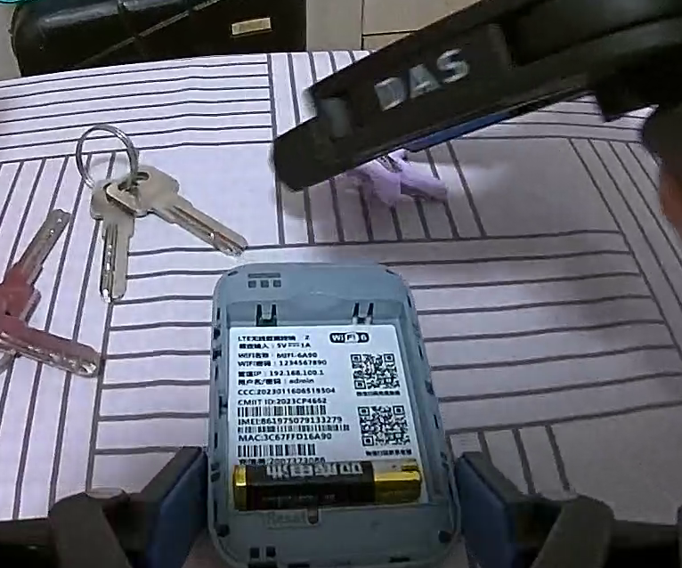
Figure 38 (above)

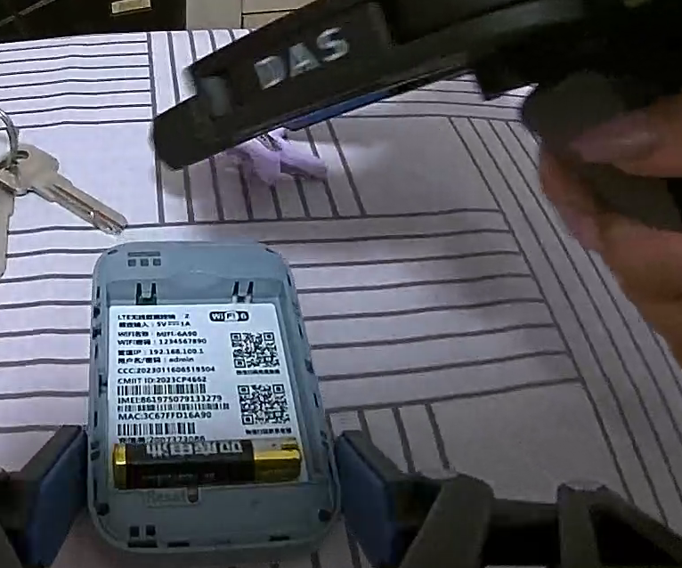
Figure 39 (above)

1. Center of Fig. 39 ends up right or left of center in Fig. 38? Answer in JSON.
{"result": "right"}
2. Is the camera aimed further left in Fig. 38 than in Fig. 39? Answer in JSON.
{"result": "yes"}
